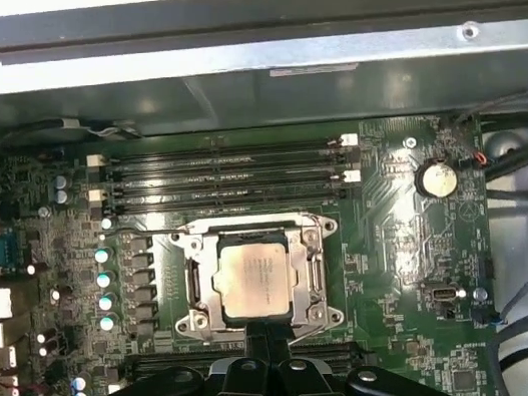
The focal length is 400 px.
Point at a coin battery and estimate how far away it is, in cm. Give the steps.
Pixel: (438, 178)
Opposite edges: (415, 177), (457, 177)
Size in the image = 457 − 415 = 42 px
True size ≈ 2.4 cm
Depth = focal length × true size / size in the image = 400 × 2.4 / 42 = 22.9 cm
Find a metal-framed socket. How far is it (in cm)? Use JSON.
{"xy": [193, 282], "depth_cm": 24.2}
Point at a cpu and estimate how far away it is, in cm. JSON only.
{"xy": [254, 280], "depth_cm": 23.7}
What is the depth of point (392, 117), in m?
0.24
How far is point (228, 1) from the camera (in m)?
0.09
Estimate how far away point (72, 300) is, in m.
0.25
